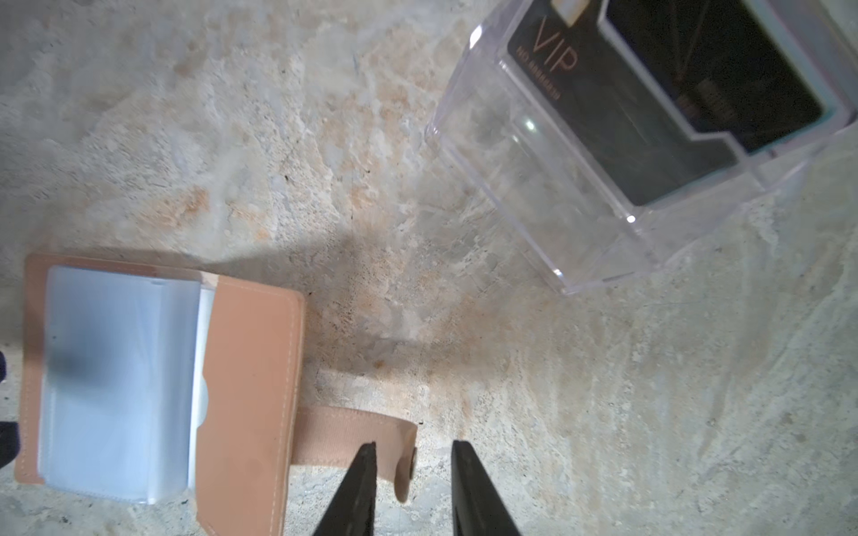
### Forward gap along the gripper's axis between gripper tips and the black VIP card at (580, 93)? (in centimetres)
7.6

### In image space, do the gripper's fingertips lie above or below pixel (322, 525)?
above

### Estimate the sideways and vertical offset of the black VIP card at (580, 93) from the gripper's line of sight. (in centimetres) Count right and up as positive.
(+6.4, +9.8)

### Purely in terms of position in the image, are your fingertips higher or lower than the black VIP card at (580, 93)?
lower

